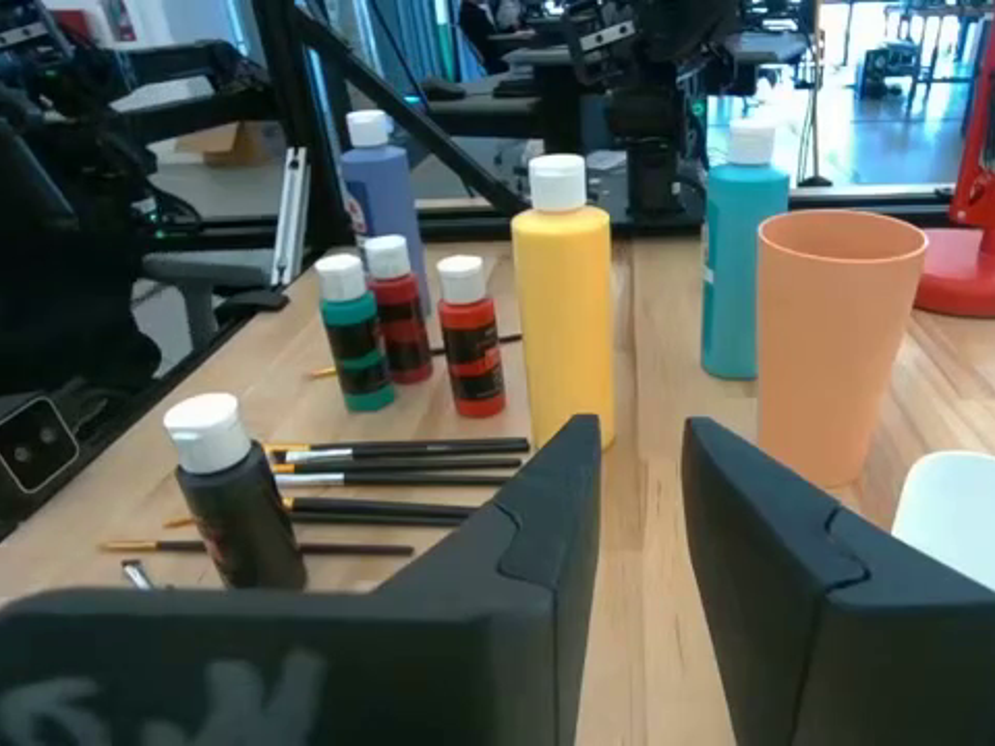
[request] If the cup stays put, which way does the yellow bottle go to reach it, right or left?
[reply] right
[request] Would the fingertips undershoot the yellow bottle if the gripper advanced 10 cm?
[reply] Yes.
